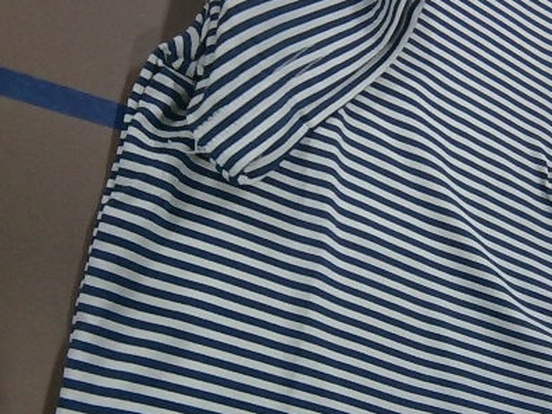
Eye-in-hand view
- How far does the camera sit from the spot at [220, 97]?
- 23.7 cm.
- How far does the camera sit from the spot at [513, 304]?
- 29.5 cm.
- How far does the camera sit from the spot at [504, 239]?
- 30.6 cm.
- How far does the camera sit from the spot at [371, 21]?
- 28.7 cm.
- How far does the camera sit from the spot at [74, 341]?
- 21.8 cm.
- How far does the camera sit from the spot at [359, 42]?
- 28.2 cm.
